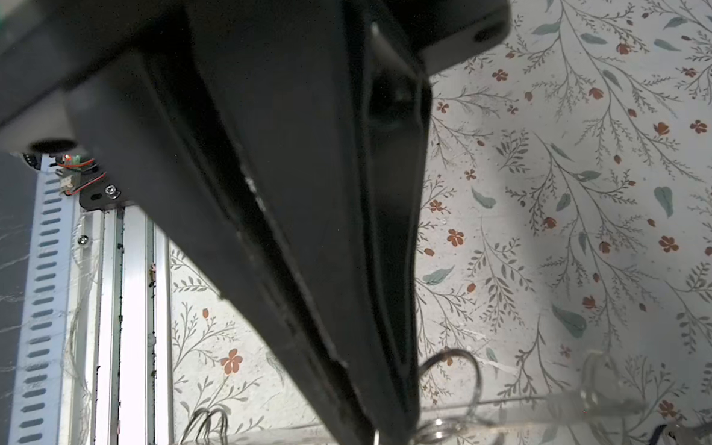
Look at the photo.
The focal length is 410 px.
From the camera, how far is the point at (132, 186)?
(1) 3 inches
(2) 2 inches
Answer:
1
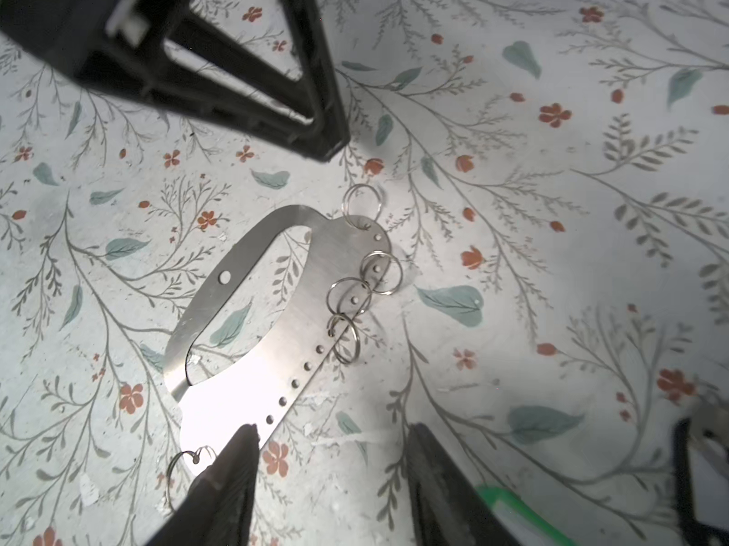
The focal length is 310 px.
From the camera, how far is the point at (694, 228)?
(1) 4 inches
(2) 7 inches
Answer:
2
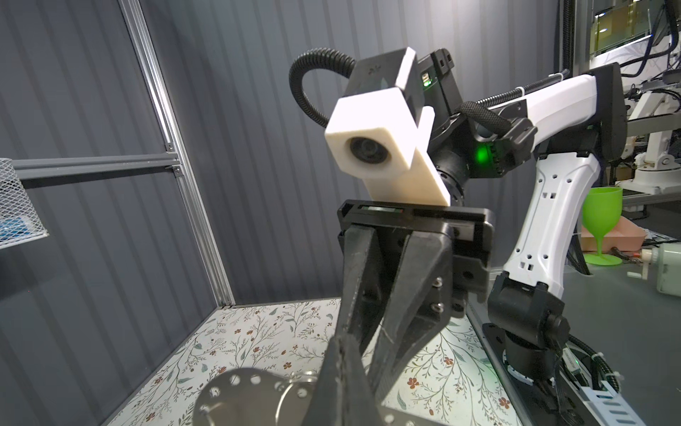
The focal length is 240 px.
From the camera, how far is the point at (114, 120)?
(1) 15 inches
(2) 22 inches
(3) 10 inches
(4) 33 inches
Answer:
2
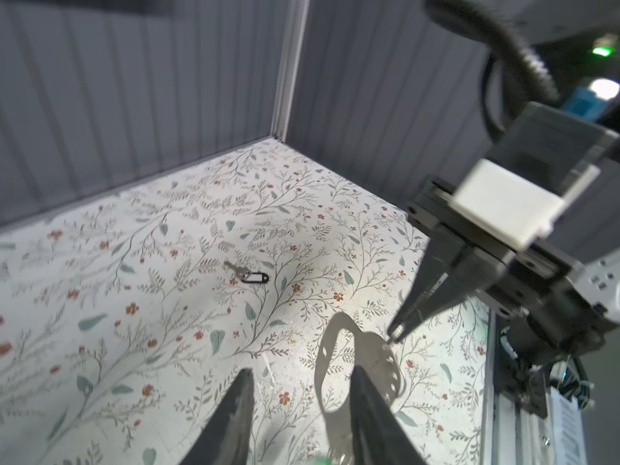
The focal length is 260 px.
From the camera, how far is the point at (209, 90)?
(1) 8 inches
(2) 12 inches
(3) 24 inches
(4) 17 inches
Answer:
3
